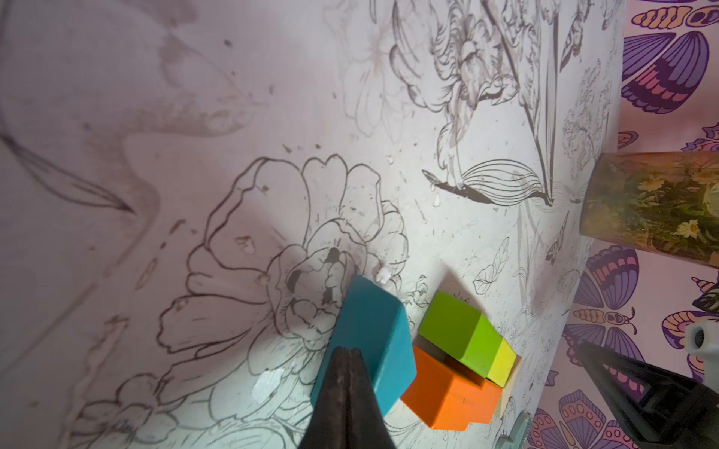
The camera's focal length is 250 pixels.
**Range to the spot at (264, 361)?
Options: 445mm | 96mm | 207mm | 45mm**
96mm

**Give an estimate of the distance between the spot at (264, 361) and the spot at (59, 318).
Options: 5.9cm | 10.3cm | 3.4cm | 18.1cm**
5.9cm

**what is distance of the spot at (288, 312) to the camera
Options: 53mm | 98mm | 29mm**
98mm

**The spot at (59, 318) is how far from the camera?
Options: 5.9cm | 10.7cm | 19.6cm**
5.9cm

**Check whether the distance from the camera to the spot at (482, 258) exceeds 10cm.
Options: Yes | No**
Yes

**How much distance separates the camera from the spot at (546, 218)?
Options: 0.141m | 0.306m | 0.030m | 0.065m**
0.306m

